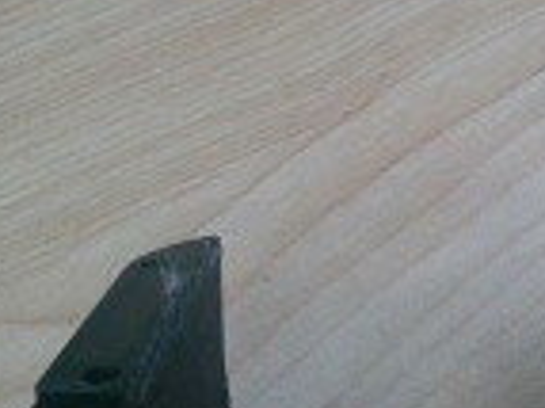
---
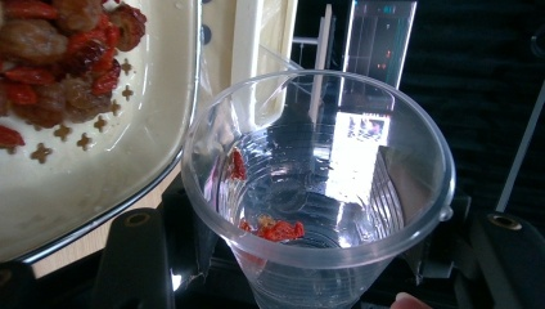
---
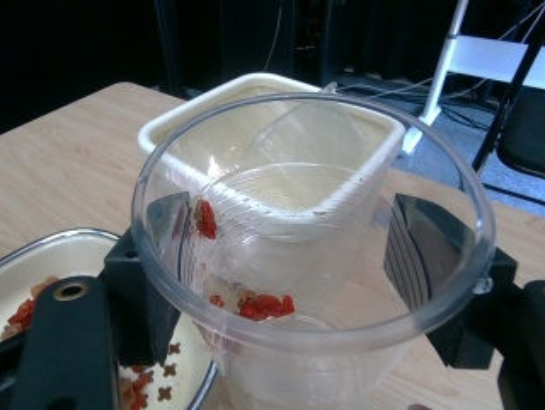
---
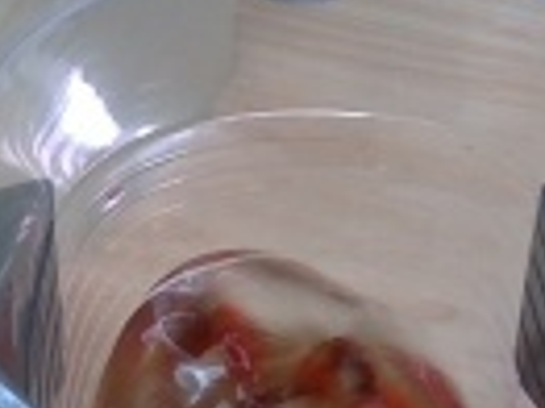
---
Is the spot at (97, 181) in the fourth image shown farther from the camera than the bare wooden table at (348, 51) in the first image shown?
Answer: no
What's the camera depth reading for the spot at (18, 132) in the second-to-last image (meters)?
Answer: approx. 0.547 metres
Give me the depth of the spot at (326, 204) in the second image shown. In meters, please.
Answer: approx. 0.148 metres
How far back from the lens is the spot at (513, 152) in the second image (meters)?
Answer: approx. 2.077 metres
